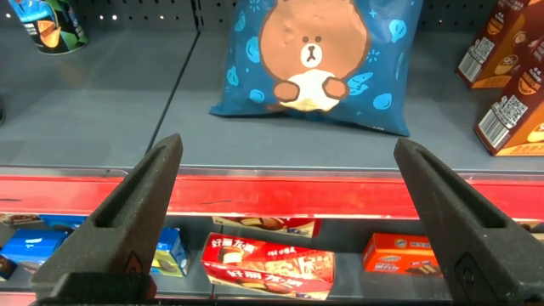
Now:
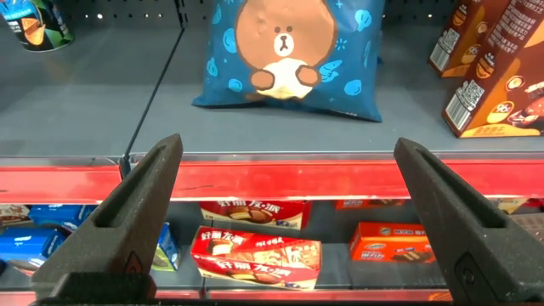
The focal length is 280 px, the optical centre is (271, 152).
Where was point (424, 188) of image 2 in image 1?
on the gripper
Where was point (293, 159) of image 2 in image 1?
[316, 175]
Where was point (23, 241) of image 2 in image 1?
[34, 243]
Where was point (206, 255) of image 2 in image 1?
[216, 263]
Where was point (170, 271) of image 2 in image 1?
[179, 277]
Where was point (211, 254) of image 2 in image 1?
[221, 262]
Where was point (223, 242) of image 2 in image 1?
[234, 250]
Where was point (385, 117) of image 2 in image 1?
[412, 131]
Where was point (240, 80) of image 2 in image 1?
[263, 91]
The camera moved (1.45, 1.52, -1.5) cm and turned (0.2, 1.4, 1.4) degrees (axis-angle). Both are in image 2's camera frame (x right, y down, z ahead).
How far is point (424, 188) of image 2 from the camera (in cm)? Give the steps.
Same point in image 1: it moves with the camera, so can't triangulate
Depth by eye ~ 10.0 cm
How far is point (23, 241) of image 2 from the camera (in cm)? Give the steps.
Same point in image 1: (34, 243)
Lens distortion: small
Without the rotation = (34, 243) rotated by (-0.2, -1.4, -1.4) degrees = (24, 252)
Parallax in y = 252 - 241 = 11 px
Pixels from centre = 252 - 152 = 100 px
Depth = (focal length * move down - pixels from centre * move ahead) / parallax = (280 * 1.52 - 100 * (-1.5)) / 11 = (425.6 - (-150)) / 11 = 575.6 / 11 = 52.3 cm
